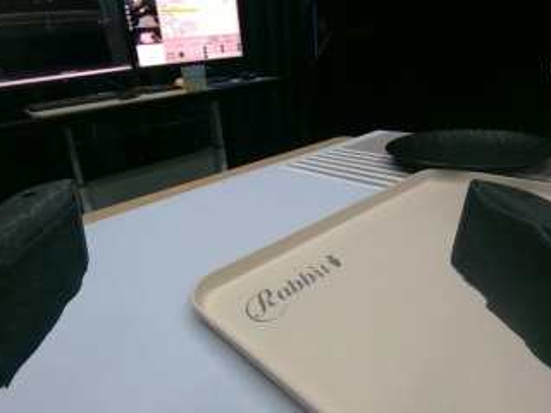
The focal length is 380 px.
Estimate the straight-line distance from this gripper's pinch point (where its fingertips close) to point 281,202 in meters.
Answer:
0.364

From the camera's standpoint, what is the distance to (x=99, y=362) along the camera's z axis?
23.2 cm

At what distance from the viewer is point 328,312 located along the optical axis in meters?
0.264

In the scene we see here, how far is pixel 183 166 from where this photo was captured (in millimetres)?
1794

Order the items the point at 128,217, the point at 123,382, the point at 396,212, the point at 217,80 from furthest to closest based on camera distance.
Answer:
the point at 217,80 > the point at 128,217 > the point at 396,212 > the point at 123,382

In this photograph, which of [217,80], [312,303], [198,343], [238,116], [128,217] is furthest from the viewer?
[238,116]

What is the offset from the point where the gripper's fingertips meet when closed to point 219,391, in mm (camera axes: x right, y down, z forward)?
(-32, 102, 96)

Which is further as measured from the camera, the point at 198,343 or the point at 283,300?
the point at 283,300

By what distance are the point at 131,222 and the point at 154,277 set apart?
5.88 inches

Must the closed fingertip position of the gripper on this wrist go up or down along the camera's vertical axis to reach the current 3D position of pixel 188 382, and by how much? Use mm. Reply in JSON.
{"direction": "down", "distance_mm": 101}

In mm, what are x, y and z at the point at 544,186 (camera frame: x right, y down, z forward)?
(292, -22, 432)

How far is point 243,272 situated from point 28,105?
4.893 feet

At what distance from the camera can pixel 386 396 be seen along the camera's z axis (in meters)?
0.198

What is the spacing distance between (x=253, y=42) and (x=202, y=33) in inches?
21.05

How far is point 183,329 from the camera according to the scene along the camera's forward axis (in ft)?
0.851

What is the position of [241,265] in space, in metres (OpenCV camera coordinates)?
(-0.029, 0.051, 0.317)

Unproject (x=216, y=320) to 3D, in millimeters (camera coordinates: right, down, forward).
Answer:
(-40, 76, 245)

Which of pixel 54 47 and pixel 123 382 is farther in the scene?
pixel 54 47

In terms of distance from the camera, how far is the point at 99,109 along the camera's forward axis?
121.6 cm

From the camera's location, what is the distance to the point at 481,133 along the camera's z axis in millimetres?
623

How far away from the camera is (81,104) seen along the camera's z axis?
53.44 inches

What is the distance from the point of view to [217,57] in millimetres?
1615

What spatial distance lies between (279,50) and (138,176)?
3.545ft

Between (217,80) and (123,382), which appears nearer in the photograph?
(123,382)

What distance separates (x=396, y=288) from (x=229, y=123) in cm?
182.5

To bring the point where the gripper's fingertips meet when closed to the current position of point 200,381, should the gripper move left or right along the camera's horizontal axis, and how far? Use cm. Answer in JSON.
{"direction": "left", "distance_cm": 4.4}

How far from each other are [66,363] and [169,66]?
150.1cm
